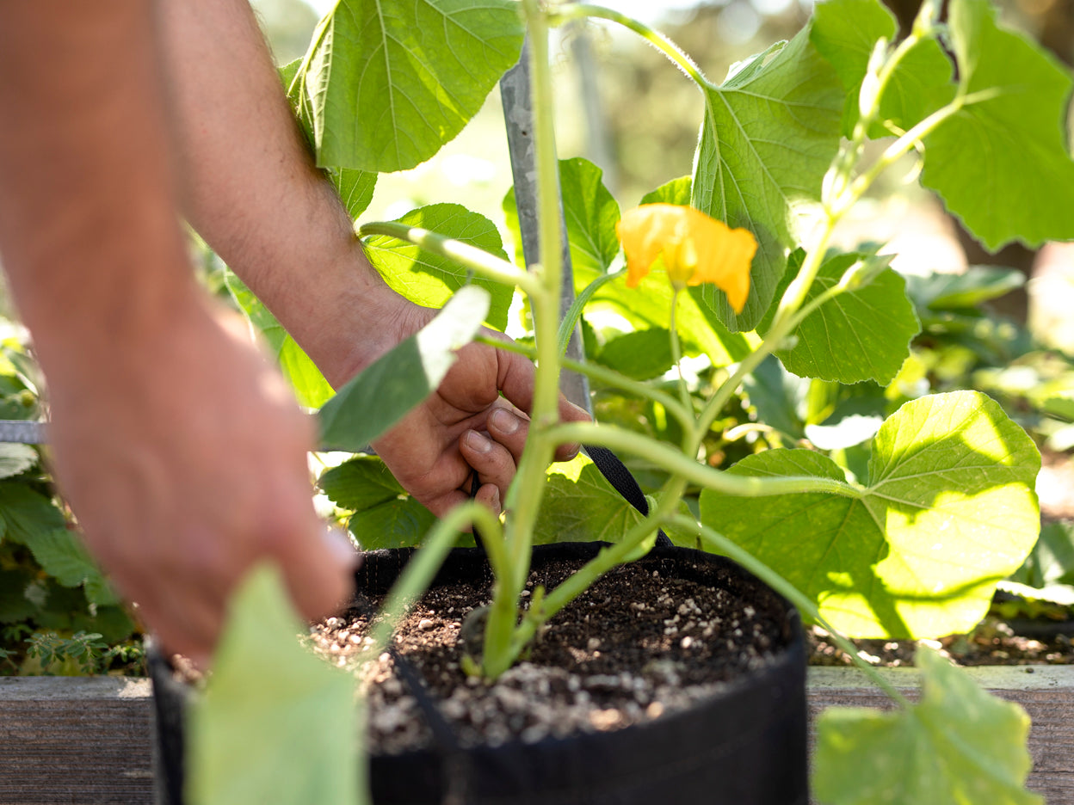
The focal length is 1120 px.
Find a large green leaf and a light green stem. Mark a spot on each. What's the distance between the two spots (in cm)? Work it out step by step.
Large green leaf: pixel (899, 521), depth ≈ 60.6 cm
Light green stem: pixel (697, 468), depth ≈ 43.2 cm
Difference across the image ≈ 13.0 cm
Depth difference = 60.6 − 43.2 = 17.4 cm
Straight-line distance = √(difference across the image² + depth difference²) = √(13.0² + 17.4²) = 21.7 cm
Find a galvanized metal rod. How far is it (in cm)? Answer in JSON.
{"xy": [530, 211], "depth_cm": 75.7}
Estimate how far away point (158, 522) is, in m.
0.357
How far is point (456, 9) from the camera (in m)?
0.588
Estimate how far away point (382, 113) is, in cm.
60.8
